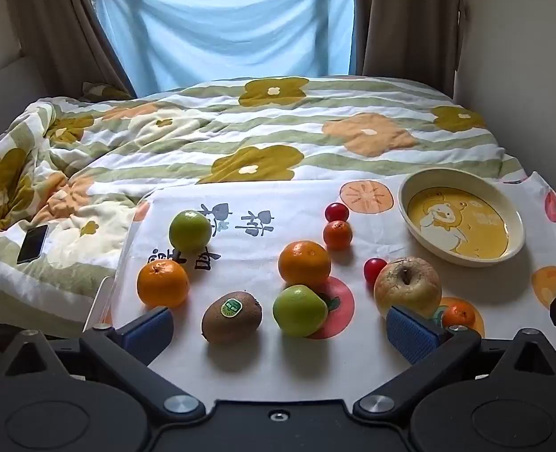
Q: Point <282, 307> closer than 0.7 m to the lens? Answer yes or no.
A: Yes.
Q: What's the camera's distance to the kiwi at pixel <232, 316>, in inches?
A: I'd estimate 12.3 in.
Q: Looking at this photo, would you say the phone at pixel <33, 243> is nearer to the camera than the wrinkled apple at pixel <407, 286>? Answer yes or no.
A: No.
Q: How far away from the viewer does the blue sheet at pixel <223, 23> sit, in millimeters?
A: I'd say 1414 mm.
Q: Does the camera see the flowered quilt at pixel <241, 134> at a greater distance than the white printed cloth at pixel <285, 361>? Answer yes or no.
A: Yes.
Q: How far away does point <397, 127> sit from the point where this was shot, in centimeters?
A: Around 101.8 cm.
